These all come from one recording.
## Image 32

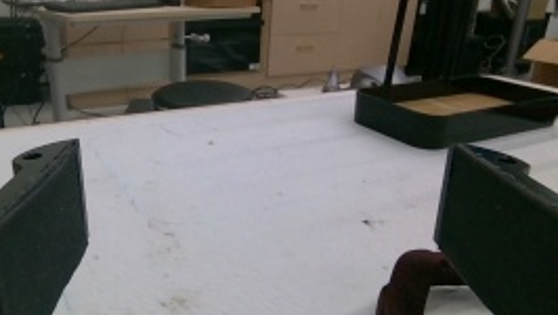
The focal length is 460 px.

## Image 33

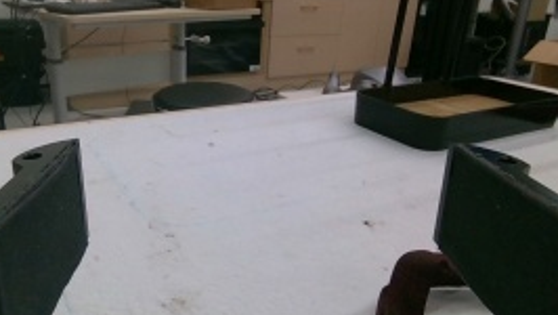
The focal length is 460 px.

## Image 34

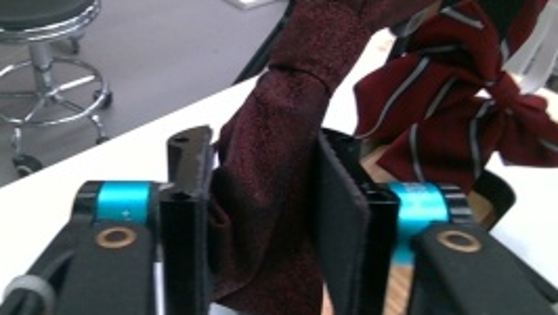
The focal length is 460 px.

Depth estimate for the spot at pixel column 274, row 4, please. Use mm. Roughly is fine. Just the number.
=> 2130
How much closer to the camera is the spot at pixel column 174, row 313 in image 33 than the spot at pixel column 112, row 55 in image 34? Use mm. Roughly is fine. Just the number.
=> 1398
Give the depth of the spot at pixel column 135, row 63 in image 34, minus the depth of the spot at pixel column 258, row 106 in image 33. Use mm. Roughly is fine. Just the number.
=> 1083
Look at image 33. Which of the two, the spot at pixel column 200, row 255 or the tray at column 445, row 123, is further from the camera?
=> tray at column 445, row 123
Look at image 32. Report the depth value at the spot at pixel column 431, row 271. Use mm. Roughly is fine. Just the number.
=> 186
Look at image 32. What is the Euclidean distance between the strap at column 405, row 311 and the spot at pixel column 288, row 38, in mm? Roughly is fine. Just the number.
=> 2985
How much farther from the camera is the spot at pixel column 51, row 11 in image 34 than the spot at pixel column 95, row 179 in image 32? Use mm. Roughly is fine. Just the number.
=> 605
